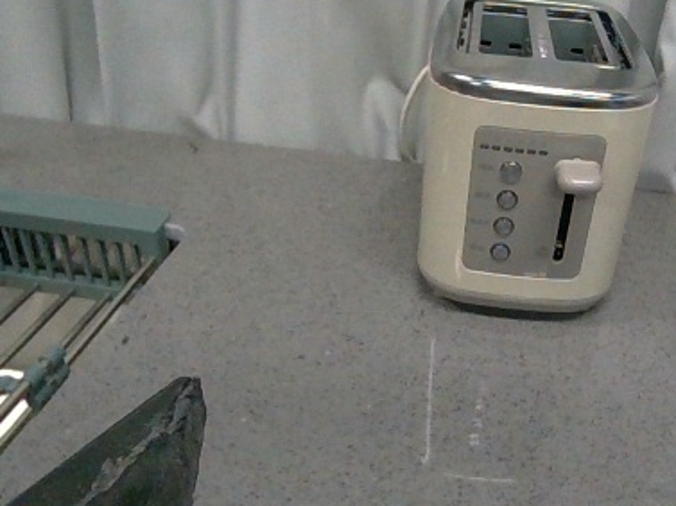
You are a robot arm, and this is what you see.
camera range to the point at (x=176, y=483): 0.092 metres
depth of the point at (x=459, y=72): 0.446 metres
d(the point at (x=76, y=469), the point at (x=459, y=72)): 0.404 metres
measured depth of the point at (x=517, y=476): 0.400 metres
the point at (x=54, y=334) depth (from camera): 0.634 metres
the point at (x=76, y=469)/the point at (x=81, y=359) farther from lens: the point at (x=81, y=359)
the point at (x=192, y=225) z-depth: 0.651 metres
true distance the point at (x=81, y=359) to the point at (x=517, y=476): 0.295 metres
